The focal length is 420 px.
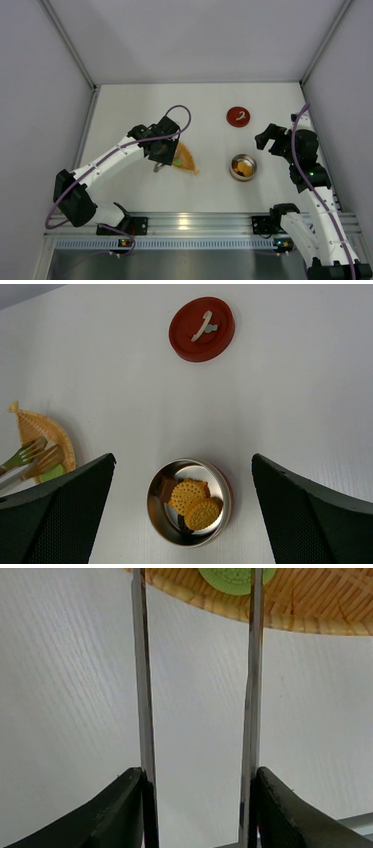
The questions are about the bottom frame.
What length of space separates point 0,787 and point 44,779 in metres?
0.036

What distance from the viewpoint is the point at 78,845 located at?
7.9cm

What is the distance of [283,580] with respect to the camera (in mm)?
225

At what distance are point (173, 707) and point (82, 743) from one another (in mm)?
70

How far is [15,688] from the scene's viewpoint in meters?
0.274

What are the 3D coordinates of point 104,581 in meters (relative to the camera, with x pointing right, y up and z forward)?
(-0.047, 0.073, 0.242)

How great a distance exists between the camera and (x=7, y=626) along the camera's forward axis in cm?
25.5

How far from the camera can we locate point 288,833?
88 millimetres

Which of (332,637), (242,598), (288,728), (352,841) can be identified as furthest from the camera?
(288,728)

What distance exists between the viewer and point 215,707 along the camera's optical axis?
0.276m

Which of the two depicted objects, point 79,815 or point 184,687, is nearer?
point 79,815

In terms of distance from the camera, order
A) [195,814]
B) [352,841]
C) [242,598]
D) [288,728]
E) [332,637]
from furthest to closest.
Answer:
[195,814] → [288,728] → [332,637] → [242,598] → [352,841]

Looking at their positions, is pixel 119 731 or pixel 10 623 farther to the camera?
pixel 119 731

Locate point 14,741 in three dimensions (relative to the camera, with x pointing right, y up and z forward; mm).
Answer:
(-121, -24, 293)

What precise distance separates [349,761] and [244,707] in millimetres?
88

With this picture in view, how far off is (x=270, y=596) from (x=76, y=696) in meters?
0.139

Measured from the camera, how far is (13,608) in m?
0.250

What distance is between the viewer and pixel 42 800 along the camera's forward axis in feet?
1.038

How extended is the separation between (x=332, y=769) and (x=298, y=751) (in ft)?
0.100

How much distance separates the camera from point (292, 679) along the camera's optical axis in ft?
0.870

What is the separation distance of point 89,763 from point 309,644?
17.2 cm

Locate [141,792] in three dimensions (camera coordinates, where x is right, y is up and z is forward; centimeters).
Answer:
(-1.5, -2.8, 13.6)

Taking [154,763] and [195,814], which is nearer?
[154,763]
